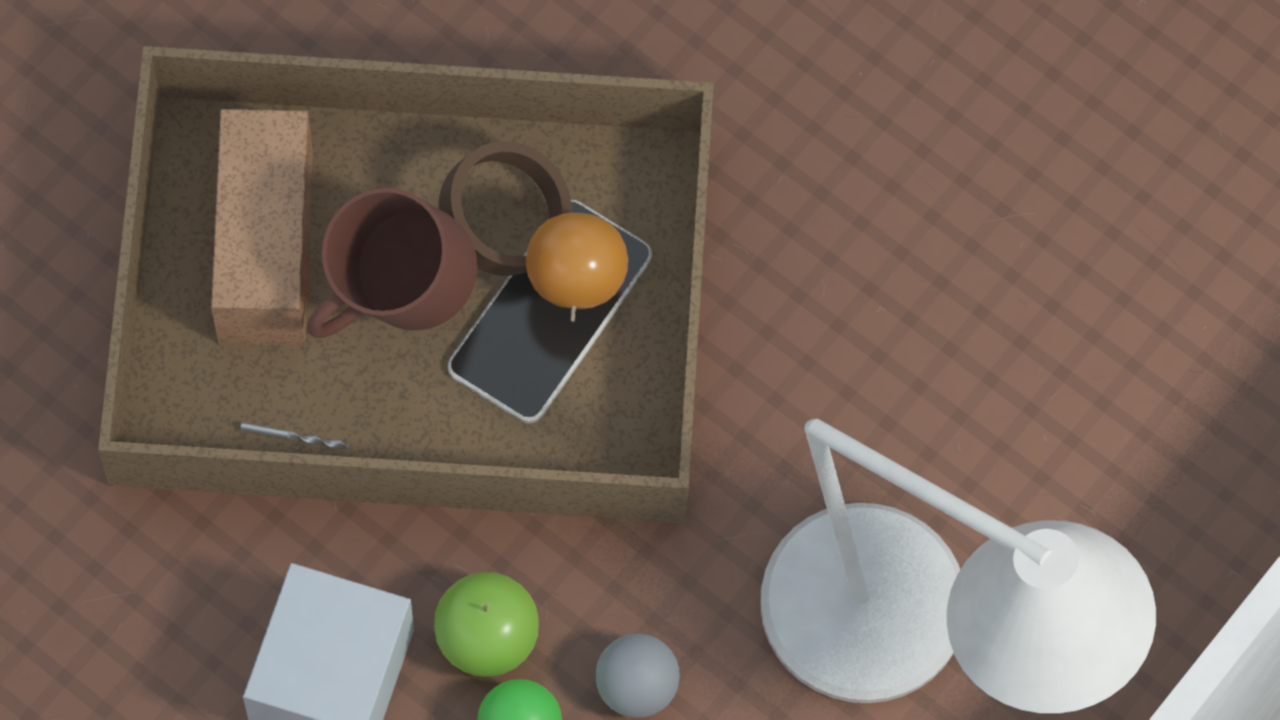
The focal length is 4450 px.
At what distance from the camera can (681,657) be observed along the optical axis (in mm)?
3046

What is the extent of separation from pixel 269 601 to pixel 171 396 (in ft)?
0.541

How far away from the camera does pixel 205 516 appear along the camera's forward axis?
10.090 feet

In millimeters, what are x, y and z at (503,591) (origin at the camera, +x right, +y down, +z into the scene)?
(-92, 156, 2996)

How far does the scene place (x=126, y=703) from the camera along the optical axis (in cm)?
302.8

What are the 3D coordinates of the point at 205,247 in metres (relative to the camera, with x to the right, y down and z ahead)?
(-0.307, -0.079, 3.142)

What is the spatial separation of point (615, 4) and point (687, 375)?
32.5 centimetres

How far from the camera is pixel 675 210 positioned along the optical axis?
3157 millimetres

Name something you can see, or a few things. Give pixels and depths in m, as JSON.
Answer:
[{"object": "mug", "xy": [394, 263], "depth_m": 3.085}, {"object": "phone", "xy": [536, 338], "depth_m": 3.113}]

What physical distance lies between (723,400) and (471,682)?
0.269 m

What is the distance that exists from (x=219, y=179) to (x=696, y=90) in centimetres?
33.8

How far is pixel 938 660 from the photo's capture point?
3.030 metres

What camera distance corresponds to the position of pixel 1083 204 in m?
3.168

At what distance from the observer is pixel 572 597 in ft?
10.038

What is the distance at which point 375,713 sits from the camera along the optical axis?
2976 mm
